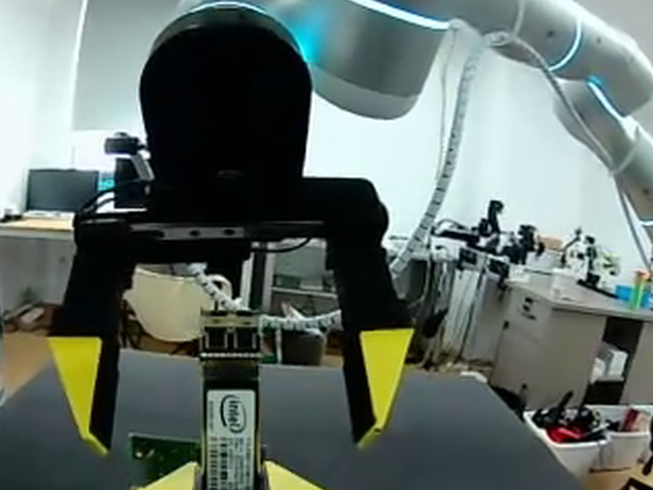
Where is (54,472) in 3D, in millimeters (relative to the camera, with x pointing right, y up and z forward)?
(-241, -206, 298)

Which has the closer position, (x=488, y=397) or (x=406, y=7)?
(x=406, y=7)

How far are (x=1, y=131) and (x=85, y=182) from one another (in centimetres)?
74.7

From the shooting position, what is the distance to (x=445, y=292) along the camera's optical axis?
8.680ft

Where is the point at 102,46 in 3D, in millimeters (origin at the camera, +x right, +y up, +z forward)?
(-1566, 1559, 2712)

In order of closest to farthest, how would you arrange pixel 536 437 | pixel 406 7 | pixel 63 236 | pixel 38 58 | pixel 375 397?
pixel 375 397
pixel 406 7
pixel 536 437
pixel 63 236
pixel 38 58

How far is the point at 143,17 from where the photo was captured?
272.0 centimetres

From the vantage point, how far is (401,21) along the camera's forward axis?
0.270m

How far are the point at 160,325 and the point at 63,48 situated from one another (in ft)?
8.181

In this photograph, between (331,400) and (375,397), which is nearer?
(375,397)

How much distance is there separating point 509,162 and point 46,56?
3.622 meters

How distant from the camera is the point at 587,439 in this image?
5.248ft

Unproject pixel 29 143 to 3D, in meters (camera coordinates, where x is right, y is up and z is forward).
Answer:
(-2.132, 0.839, 2.629)

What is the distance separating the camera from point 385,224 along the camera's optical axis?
0.190m

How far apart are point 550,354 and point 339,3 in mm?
1911

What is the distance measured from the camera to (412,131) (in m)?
3.104

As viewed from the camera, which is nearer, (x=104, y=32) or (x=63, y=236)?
(x=63, y=236)

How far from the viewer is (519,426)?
1.747ft

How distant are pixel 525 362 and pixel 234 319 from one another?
207.5cm

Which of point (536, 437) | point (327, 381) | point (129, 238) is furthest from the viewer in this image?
point (327, 381)

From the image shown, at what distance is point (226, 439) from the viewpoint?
9.2cm

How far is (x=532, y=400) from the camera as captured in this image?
1786 millimetres

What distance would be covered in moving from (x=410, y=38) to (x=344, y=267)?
7.71 inches
